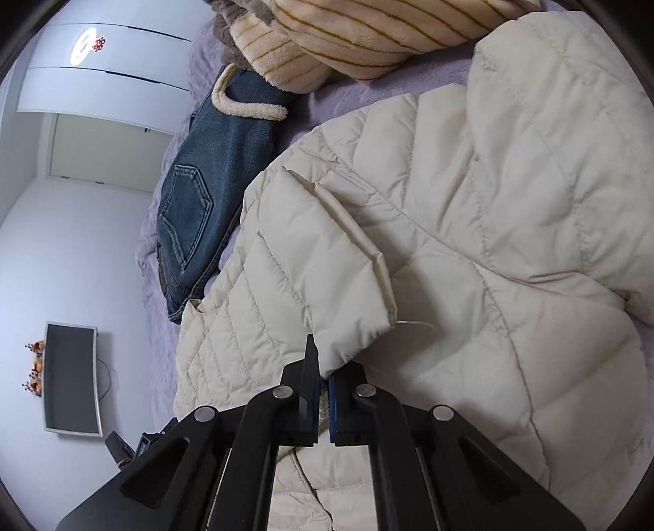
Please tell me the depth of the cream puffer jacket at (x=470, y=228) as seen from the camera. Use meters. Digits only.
0.089
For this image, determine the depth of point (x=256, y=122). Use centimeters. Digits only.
21.7
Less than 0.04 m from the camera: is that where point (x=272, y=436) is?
No
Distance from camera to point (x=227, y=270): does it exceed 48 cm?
No
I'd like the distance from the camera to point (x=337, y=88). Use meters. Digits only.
0.197
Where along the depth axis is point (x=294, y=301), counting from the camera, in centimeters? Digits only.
13.5
